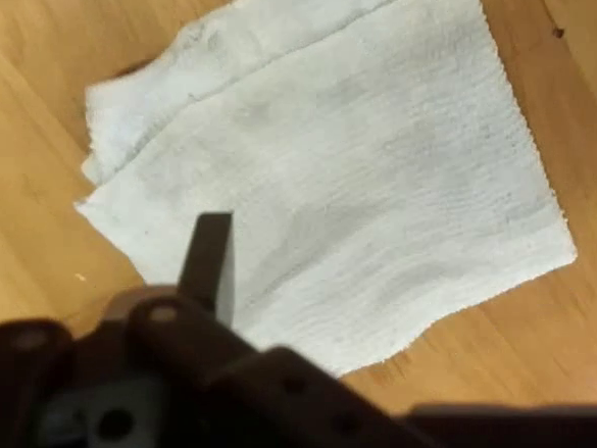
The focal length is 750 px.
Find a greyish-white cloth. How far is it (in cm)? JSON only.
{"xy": [320, 115], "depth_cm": 35.7}
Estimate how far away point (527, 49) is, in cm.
36.1
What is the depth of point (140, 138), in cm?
36.2
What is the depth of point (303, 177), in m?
0.37
